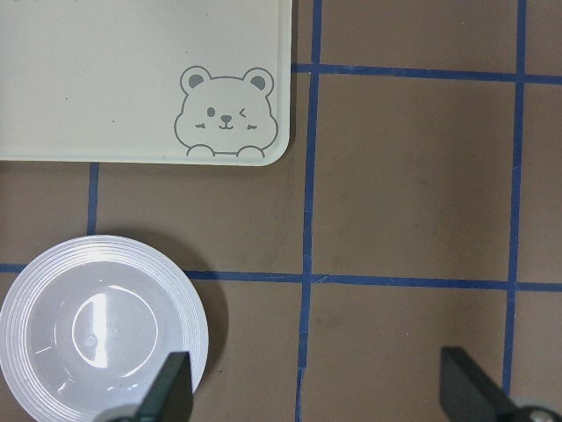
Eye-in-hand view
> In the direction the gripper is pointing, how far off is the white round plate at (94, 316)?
11.4 inches.
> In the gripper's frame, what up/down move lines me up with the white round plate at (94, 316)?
Down by 3.7 inches.
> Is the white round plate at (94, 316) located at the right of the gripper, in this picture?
No.
